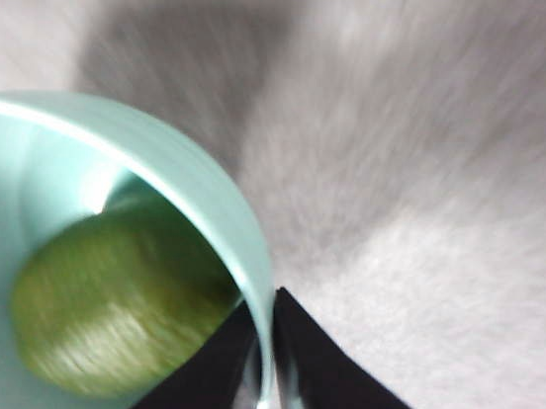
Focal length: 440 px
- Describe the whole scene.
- A pale turquoise bowl at the left holds a rounded green item that looks like a fruit or vegetable. Dark gripper fingers are at the bowl's rim near the bottom of the view. The surface around it is a blurry, mottled grey.
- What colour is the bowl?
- Pale turquoise green
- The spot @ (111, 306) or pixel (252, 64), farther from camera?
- pixel (252, 64)
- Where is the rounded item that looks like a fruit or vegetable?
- Inside the bowl
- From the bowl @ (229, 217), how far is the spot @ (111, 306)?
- 4.0 cm
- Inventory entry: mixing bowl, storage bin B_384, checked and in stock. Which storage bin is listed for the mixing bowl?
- The mixing bowl is listed in storage bin B_384.
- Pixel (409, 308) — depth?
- 17.4 cm
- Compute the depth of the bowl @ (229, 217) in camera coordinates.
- 10.7 cm
